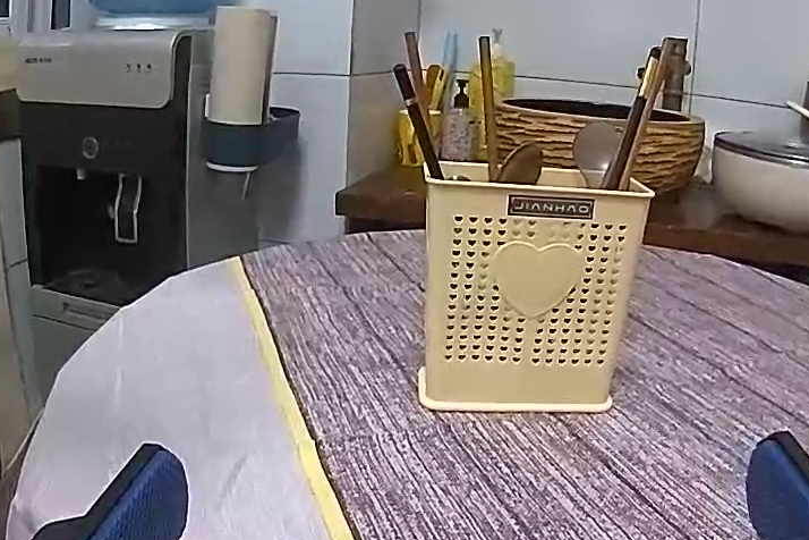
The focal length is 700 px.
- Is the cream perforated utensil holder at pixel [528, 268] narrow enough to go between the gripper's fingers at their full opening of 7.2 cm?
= Nope
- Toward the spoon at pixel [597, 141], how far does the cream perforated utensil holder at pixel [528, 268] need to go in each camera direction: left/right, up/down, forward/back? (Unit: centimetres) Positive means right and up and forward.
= 5.3, 8.6, 4.6
